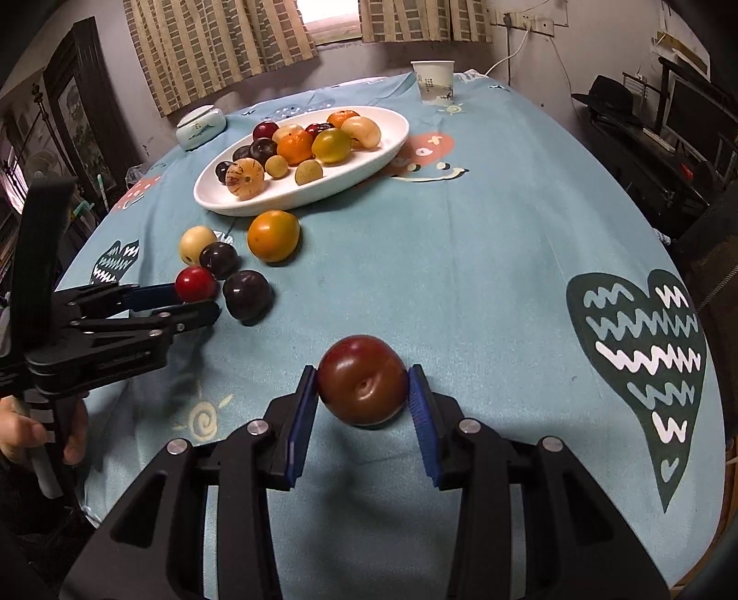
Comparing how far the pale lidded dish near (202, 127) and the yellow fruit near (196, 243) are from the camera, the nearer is the yellow fruit.
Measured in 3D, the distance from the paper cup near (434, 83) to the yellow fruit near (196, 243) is 0.417 m.
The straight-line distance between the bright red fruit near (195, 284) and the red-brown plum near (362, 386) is 0.150 m.
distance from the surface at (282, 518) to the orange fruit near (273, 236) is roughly 0.174 m
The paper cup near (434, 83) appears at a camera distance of 0.346 m.
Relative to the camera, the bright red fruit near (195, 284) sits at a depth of 0.182 m.
